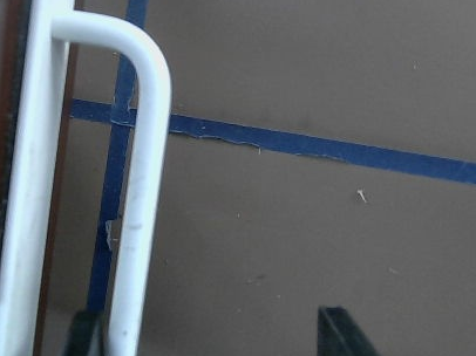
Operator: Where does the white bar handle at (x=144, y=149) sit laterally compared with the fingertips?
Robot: left: 1.8 centimeters
